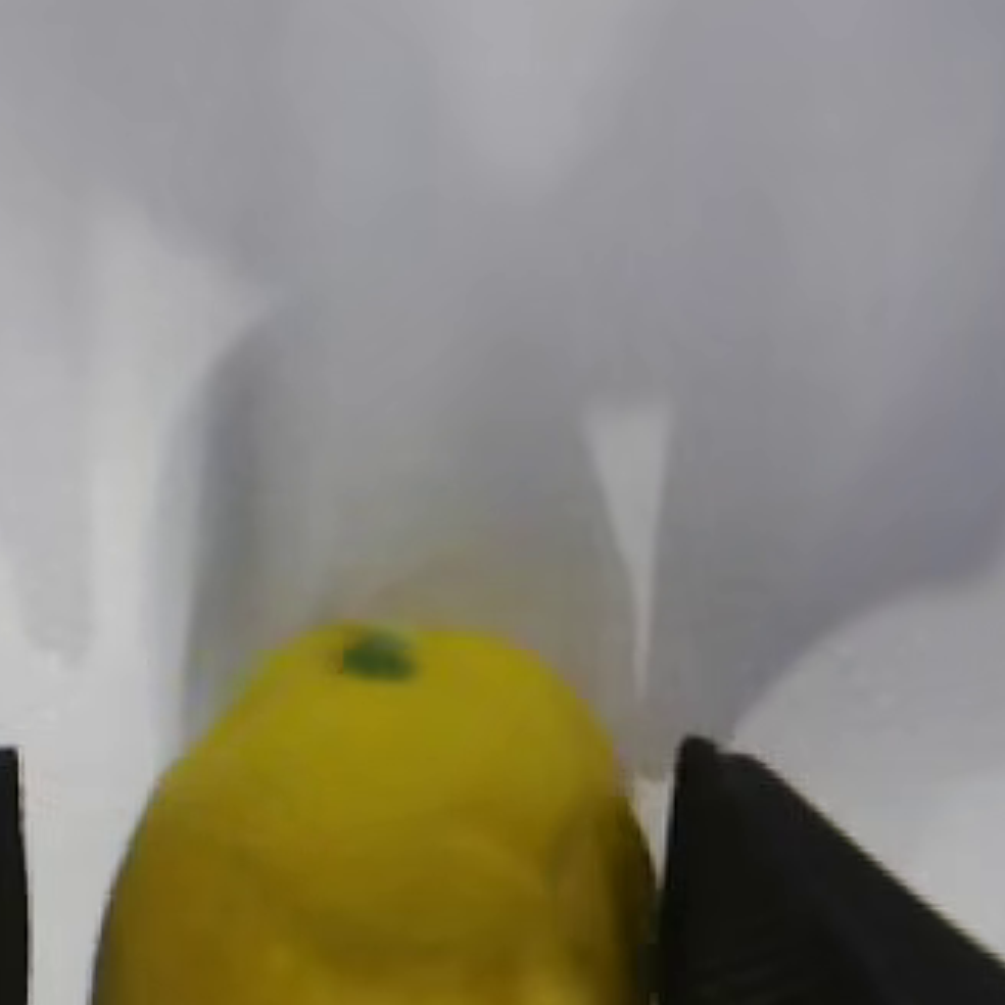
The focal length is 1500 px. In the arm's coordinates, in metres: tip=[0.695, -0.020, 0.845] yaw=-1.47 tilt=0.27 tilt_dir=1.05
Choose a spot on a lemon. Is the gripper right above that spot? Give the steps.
Lemon: at (375, 1003)
Where the gripper would land: (336, 860)
Error right in the picture ≈ 0.006 m
Error up in the picture ≈ 0.001 m
Picture right, in the arm's axes = (cos(yaw), sin(yaw)) = (cos(-1.47), sin(-1.47)) = (0.101, -0.995)
Picture up, in the arm's axes = (-sin(yaw), cos(yaw)) = (0.995, 0.101)
Move = error right · picture right + error up · picture up = 0.006 · (0.101, -0.995) + 0.001 · (0.995, 0.101) = (0.002, -0.006) m
Goal = tip + move = (0.695, -0.020) + (0.002, -0.006) = (0.697, -0.026) m
Length of the move = √(0.002² + (-0.006)²) = 0.006 m
Lined up (within 0.02 m)? 0.006 < 0.02, so yes
